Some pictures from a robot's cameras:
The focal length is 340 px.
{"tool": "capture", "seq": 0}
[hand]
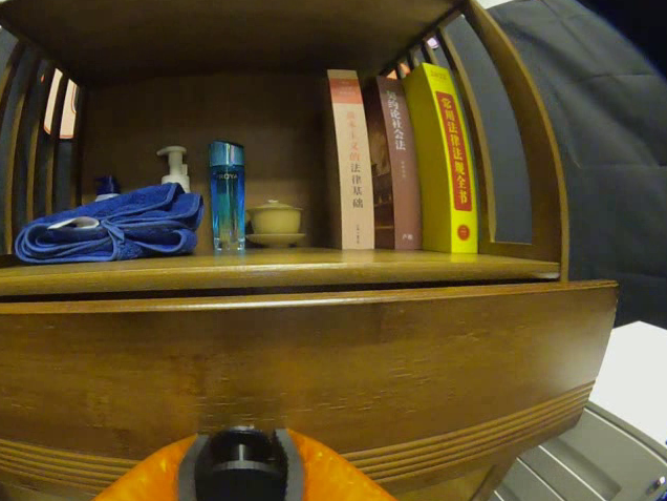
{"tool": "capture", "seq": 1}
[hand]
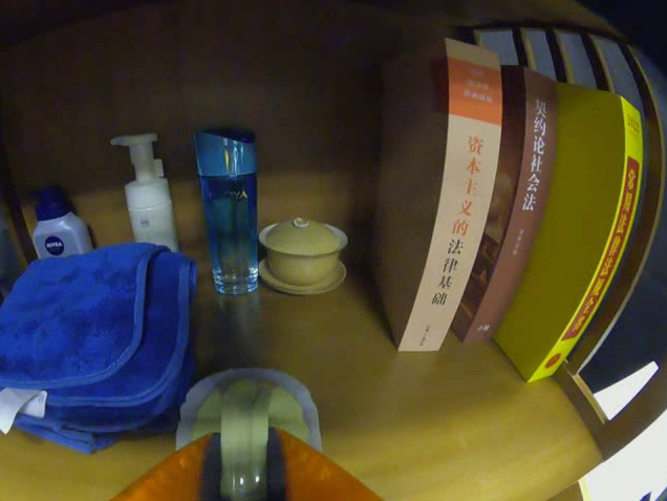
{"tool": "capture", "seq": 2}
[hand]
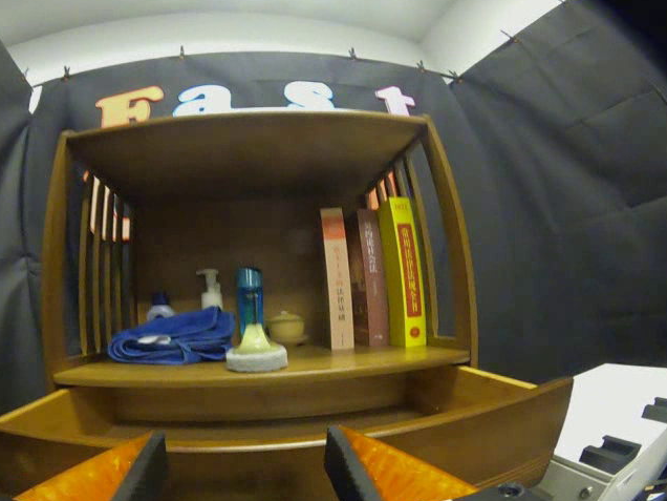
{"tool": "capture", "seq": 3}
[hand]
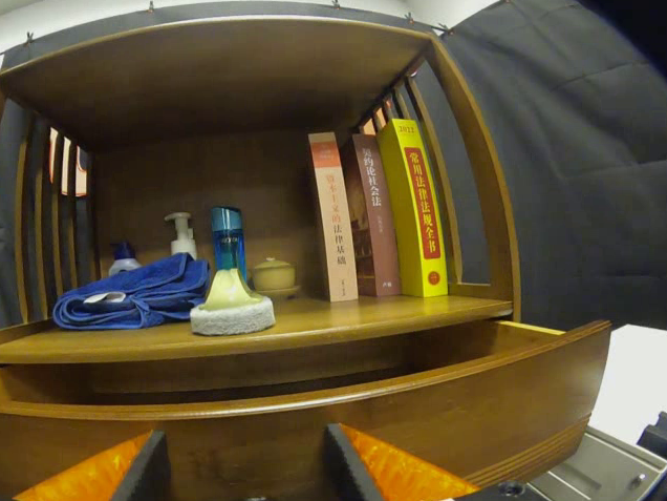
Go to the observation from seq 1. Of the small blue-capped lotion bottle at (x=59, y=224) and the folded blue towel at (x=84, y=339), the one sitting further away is the small blue-capped lotion bottle.
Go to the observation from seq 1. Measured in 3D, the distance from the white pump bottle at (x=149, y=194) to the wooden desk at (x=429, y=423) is 14.6 in.
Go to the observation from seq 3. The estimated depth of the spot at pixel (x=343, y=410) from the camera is 6.0 in.
